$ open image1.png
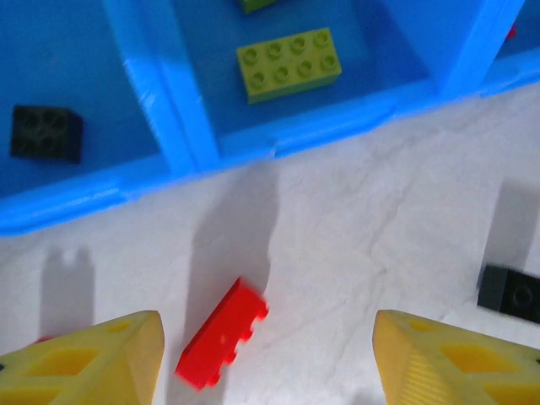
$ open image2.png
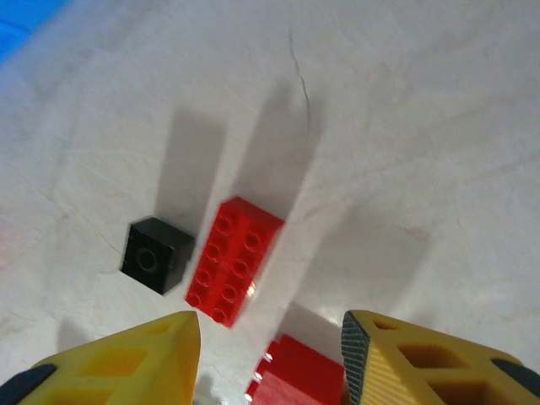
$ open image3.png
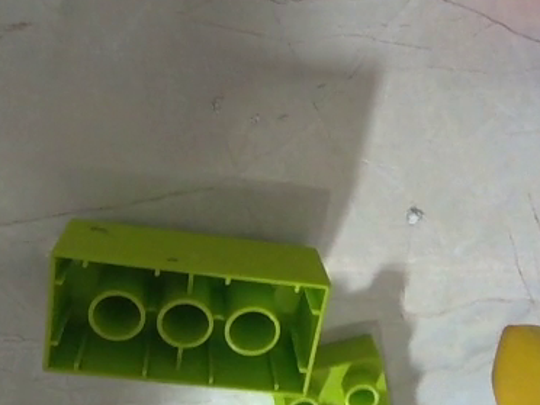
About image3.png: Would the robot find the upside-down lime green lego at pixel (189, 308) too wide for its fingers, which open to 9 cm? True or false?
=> False.
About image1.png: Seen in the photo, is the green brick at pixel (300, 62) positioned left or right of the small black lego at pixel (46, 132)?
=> Right.
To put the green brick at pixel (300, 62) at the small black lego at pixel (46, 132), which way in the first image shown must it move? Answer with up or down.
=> Down.
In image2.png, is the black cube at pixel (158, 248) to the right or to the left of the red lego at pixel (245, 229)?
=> Left.
